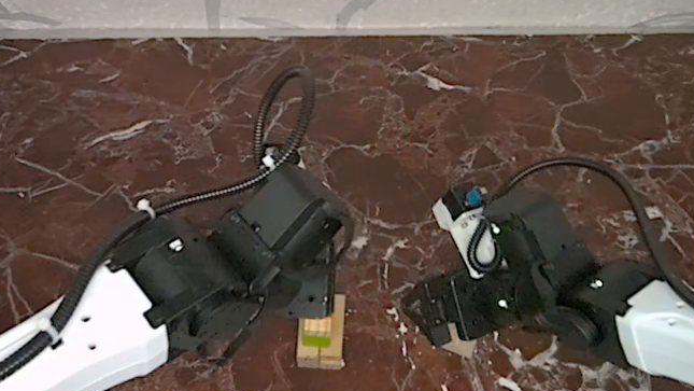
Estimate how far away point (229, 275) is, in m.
0.519
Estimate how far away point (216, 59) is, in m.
1.222
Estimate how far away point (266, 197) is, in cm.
56.9
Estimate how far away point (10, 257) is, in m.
0.996
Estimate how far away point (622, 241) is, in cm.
101.0
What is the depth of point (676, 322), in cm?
57.8
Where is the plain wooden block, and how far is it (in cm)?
(309, 357), 88.4 cm
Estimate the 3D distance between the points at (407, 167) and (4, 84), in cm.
60.8
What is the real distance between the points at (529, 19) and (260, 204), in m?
0.834
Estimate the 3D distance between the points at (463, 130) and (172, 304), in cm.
70.7
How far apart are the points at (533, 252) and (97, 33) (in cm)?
82.7
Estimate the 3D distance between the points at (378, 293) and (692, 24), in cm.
71.8
